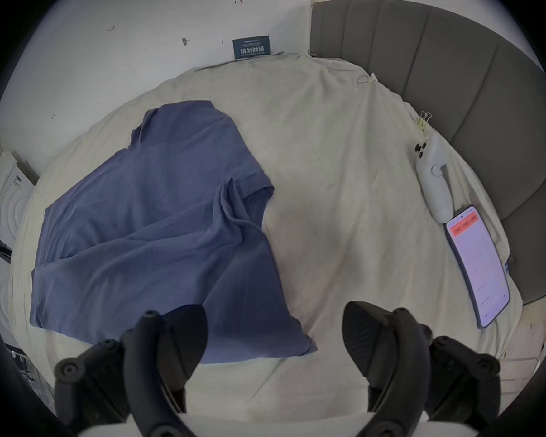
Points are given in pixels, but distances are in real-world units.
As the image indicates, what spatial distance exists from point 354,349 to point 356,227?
0.123 m

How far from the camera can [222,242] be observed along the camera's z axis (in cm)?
15.6

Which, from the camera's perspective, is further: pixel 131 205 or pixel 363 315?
pixel 131 205

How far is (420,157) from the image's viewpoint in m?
0.185

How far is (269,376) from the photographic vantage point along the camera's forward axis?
110 millimetres

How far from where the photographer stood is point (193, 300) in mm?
136

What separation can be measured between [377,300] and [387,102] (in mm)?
353

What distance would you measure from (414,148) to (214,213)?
1.011 ft

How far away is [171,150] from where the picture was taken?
0.745ft

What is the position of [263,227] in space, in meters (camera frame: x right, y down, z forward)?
(-0.009, 0.009, 0.174)

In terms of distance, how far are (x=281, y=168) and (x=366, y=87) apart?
329mm

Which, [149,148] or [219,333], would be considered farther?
[149,148]

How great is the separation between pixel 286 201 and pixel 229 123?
159 millimetres

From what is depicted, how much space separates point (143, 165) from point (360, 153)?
31.2 cm

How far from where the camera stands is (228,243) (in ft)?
0.515

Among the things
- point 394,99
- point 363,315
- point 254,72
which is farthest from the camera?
point 254,72

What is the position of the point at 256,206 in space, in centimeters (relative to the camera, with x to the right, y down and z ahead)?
(-1.7, -1.3, 18.0)

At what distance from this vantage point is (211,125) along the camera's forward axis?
242mm

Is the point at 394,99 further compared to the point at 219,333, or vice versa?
the point at 394,99

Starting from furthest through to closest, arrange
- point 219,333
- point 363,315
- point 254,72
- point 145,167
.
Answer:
point 254,72, point 145,167, point 219,333, point 363,315

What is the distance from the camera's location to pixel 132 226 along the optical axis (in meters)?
0.176

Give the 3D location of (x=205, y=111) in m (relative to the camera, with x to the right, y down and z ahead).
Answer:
(-0.121, -0.192, 0.268)

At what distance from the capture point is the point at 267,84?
329mm
